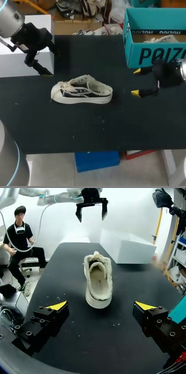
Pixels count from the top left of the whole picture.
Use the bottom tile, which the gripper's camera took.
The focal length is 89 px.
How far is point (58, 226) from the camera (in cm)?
136.0
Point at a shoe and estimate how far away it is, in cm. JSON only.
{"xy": [98, 277], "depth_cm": 30.2}
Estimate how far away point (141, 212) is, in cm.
143.3
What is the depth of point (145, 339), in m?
0.16
